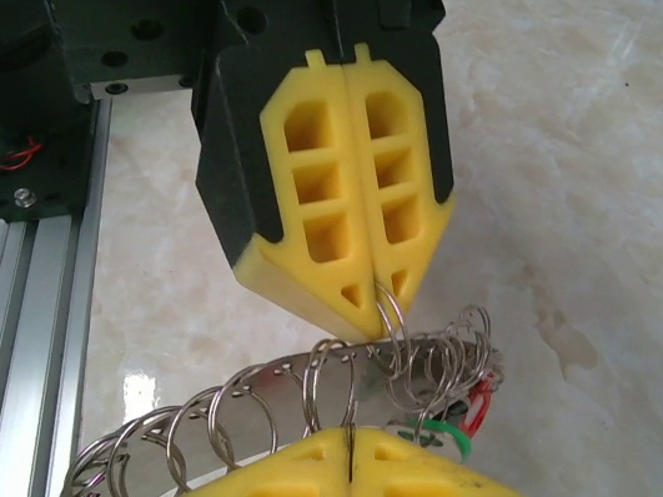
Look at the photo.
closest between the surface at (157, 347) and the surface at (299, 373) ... The surface at (299, 373)
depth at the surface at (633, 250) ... 0.323 m
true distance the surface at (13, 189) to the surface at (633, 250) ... 0.429 m
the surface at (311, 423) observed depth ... 0.127 m
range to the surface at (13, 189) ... 0.350 m
